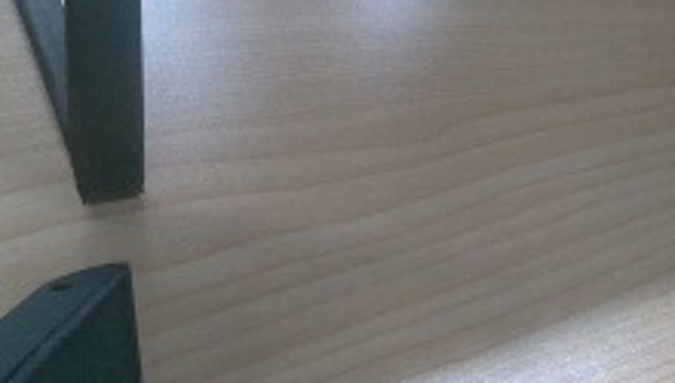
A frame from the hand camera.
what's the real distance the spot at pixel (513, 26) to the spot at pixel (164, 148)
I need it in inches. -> Roughly 5.9 in
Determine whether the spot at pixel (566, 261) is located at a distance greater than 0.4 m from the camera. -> No
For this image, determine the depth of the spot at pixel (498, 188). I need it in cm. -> Roughly 18.6 cm
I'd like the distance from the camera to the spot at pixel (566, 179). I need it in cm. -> Roughly 19.5 cm
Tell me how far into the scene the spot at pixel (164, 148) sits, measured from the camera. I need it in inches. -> Roughly 6.8 in
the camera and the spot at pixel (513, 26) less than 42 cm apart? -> Yes
